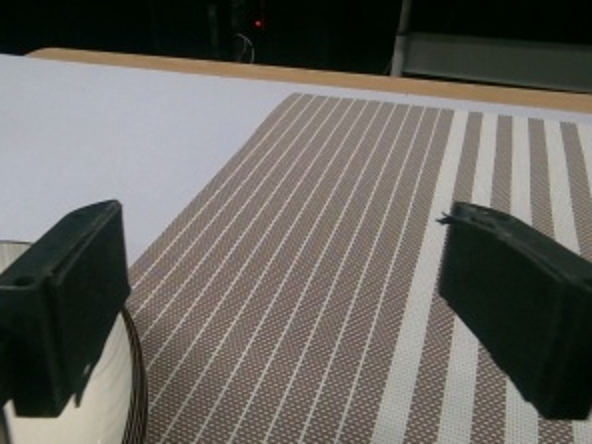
depth from camera for the surface at (x=313, y=219)
Give it in millimetres.
=> The depth is 276mm.
Distance, the surface at (x=55, y=371) to the striped mat at (x=387, y=277)? Give it in millimetres.
=> My estimate is 192mm.
Which one's further back, the surface at (x=383, y=59) or the striped mat at (x=387, y=277)?
=> The surface at (x=383, y=59), I'd say.
The surface at (x=7, y=129) closer than the surface at (x=55, y=371)?
=> nope
